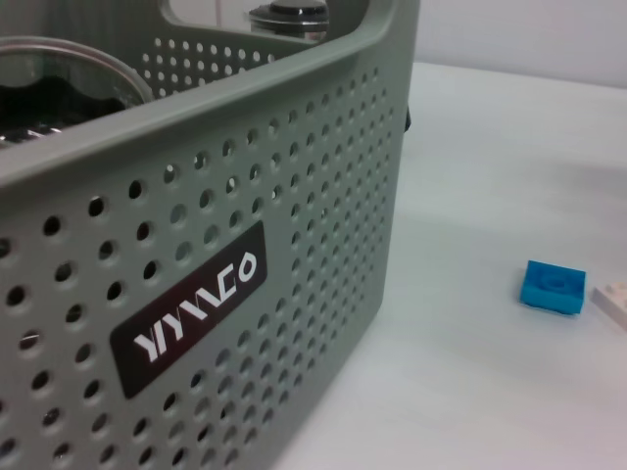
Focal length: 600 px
Operator: The bin wall @ [197, 295] is how far from the camera? In centimeters, please.
Robot: 15.5 centimeters
Operator: Tell me the depth offset from the spot at pixel [71, 161] to the spot at pixel [198, 304]. In centimeters, please.
Robot: 5.2 centimeters
Operator: What's the camera depth reading for the spot at pixel [145, 89]? In centimeters, please.
Robot: 23.9 centimeters
Operator: What is the Euclidean distance between the bin wall @ [197, 295] and the spot at pixel [198, 304]? In centimeters, please.
Robot: 0.3 centimeters
Operator: depth from camera for the spot at pixel [61, 177]
In centimeters, please.
Robot: 11.1 centimeters
Operator: Determine the distance from the spot at pixel [554, 392] to the spot at pixel [61, 177]. In centimeters, please.
Robot: 24.3 centimeters
Operator: The spot at pixel [283, 204] and the spot at pixel [554, 392]: which one is nearer to the camera?
Robot: The spot at pixel [283, 204]
Operator: How far away from the viewer does the spot at pixel [26, 339] sit? In centimeters, please.
Robot: 11.5 centimeters
